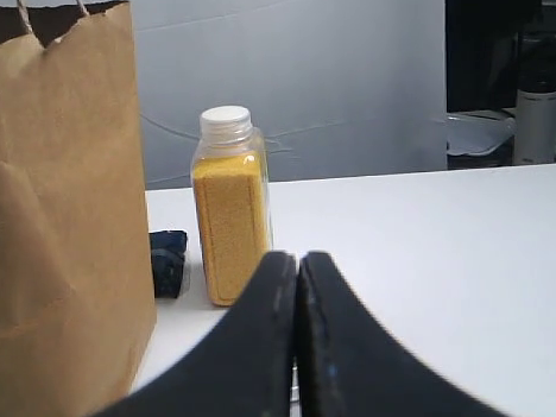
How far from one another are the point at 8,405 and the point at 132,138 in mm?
172

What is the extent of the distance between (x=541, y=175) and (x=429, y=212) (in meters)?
0.166

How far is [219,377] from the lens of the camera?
72 millimetres

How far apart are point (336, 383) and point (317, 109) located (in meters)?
0.920

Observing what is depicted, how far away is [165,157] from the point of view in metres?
1.006

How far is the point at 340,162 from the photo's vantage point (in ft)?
3.311

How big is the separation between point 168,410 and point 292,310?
35mm

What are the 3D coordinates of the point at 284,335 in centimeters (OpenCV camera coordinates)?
(0.1, 1.8, 8.5)

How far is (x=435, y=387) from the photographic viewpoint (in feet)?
0.227

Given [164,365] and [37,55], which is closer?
[37,55]

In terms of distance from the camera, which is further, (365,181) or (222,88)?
(222,88)

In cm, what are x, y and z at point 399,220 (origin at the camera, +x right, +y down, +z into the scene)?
(13.0, 1.3, 62.7)

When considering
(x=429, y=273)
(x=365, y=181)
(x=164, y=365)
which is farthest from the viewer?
(x=365, y=181)

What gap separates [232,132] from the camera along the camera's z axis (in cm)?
47.0

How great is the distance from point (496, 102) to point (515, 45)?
0.136 m

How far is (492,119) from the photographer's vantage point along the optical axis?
1.286 meters

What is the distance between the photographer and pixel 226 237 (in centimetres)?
48.4

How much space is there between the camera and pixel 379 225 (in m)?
0.620

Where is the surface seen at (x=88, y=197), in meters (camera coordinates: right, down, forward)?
(-0.106, -0.006, 0.331)

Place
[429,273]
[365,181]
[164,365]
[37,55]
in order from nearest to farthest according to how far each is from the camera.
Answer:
1. [37,55]
2. [164,365]
3. [429,273]
4. [365,181]

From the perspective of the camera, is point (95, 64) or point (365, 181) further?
point (365, 181)

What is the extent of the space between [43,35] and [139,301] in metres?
0.198

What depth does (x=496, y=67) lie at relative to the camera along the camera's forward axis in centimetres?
127.4
